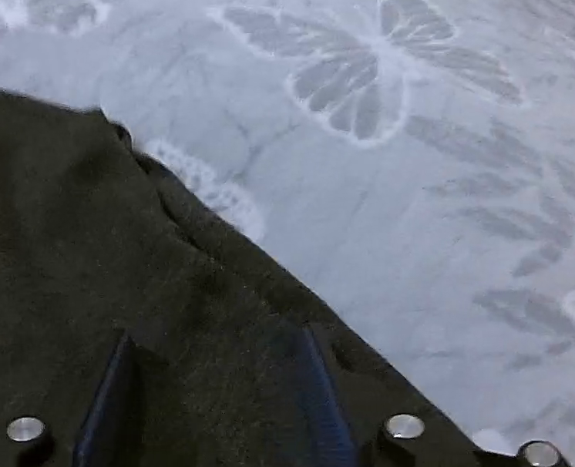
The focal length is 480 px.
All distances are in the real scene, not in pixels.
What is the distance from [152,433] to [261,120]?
0.406ft

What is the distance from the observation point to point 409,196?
174mm

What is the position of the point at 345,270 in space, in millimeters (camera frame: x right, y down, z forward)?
(19, 12, 153)

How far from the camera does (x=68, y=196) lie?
0.475 feet

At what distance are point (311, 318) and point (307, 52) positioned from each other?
0.136 meters

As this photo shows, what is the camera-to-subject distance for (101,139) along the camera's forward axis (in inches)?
6.23

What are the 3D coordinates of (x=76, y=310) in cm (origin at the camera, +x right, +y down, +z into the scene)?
(-6.0, 2.3, 12.5)

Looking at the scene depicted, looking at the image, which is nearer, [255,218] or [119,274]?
[119,274]

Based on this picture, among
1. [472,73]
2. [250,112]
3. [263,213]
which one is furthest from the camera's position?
[472,73]

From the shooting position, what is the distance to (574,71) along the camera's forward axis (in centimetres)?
25.1

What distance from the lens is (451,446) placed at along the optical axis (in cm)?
7.6

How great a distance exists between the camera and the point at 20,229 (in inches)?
5.35

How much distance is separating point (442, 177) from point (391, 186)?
0.080 ft

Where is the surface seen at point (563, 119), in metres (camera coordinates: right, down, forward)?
(0.150, -0.058, 0.219)

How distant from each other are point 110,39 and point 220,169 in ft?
0.324

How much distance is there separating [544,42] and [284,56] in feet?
0.613

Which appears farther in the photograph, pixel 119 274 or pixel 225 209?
pixel 225 209

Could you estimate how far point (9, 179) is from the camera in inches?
5.70

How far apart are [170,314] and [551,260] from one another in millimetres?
144

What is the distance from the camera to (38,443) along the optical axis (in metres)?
0.068

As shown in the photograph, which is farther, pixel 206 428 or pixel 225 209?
pixel 225 209

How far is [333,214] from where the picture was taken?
0.540ft

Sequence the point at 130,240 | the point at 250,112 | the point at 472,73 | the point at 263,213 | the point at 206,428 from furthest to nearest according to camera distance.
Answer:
the point at 472,73 → the point at 250,112 → the point at 263,213 → the point at 130,240 → the point at 206,428
